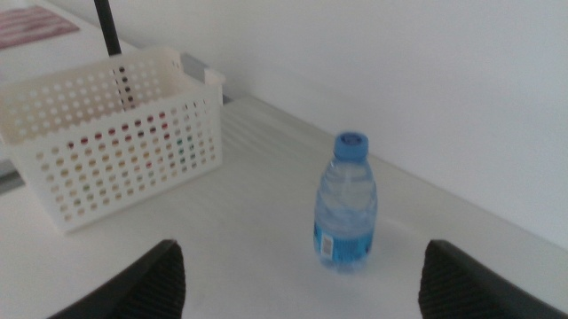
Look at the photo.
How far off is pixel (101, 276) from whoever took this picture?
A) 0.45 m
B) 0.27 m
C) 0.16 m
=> A
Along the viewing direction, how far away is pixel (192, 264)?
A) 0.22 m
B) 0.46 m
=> B
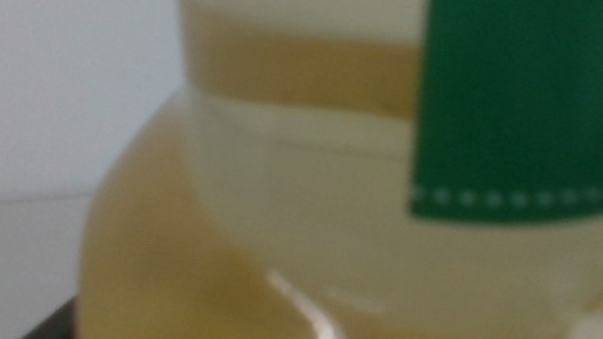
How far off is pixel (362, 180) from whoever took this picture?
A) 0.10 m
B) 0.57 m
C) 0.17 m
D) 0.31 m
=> D
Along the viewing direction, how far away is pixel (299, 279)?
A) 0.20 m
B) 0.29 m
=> B
